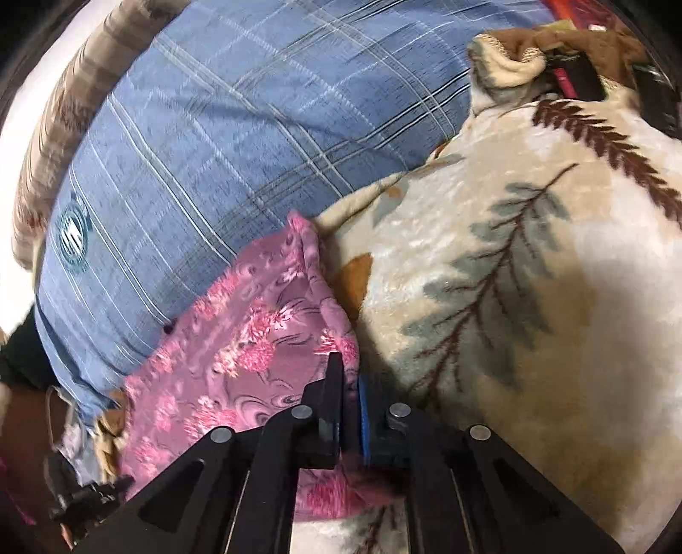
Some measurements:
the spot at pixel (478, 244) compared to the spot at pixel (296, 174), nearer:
spot at pixel (478, 244)
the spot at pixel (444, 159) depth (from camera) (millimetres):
212
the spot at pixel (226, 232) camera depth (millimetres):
277
